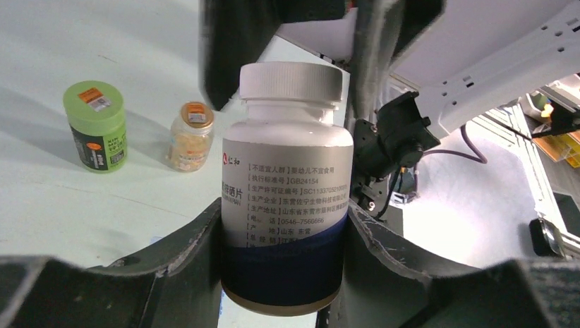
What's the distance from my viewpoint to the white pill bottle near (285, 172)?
around 0.100 metres
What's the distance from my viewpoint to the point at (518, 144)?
around 0.822 metres
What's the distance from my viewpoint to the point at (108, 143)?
around 0.312 metres
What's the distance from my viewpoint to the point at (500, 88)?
around 0.355 metres
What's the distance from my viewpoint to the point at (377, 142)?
around 0.480 metres
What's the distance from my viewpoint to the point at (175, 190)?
around 0.383 metres
